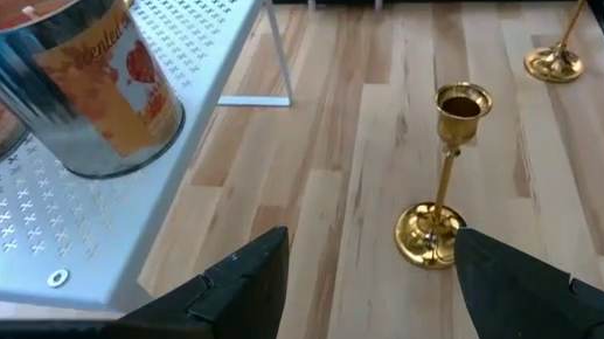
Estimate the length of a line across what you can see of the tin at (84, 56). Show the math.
True span ≈ 7.0 cm
Opposite edges: (4, 101), (136, 29)
Span in pixels = √((136 - 4)² + (101 - 29)²) = 150 px
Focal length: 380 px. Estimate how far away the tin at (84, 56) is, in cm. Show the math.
Distance = focal length × true span / span in pixels = 380 × 7.0 / 150 = 17.7 cm
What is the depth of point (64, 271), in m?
0.18
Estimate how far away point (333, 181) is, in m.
0.39
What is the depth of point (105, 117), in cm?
19.1
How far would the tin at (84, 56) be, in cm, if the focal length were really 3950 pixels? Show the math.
Distance = focal length × true span / span in pixels = 3950 × 7.0 / 150 = 184.3 cm
